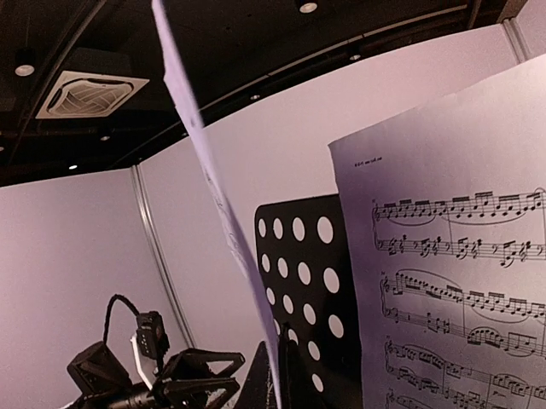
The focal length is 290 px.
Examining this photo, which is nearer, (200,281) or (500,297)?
(500,297)

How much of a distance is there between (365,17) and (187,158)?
2829 mm

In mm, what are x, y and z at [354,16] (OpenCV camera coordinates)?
(867, -2026, 2635)

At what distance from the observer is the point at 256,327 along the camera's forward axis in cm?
85.8

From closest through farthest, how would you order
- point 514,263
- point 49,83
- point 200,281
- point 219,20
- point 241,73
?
point 514,263
point 200,281
point 49,83
point 219,20
point 241,73

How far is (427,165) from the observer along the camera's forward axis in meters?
0.128

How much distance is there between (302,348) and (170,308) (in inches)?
34.44

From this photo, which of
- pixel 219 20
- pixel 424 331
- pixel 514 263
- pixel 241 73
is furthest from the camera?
pixel 241 73

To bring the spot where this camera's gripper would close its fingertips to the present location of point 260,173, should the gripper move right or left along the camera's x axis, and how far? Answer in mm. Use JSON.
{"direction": "left", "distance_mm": 37}

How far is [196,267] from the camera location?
36.73 inches

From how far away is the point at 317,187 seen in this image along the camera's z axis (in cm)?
67.1

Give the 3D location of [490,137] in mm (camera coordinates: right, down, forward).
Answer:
(89, -27, 95)

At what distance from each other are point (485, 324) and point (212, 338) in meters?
1.031

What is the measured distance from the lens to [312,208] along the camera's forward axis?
247mm

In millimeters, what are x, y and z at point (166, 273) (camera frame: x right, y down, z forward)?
(-402, 265, 1012)

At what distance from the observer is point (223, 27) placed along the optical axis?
8.488 feet

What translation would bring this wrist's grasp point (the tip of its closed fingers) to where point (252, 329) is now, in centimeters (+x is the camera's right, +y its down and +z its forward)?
(-7.1, 35.1, 77.3)

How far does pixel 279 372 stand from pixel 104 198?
0.991m

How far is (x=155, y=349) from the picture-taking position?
0.915ft

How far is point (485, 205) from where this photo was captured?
10.3 centimetres

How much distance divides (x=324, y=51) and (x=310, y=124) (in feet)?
8.825

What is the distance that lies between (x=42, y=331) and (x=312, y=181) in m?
0.865

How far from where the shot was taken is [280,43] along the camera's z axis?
3.043 meters

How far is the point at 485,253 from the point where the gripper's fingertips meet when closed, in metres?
0.098

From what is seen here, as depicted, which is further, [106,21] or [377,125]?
[106,21]

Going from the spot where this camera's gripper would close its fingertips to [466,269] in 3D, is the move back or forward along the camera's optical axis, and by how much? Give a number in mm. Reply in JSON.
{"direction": "forward", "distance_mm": 22}

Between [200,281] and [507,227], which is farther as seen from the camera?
[200,281]
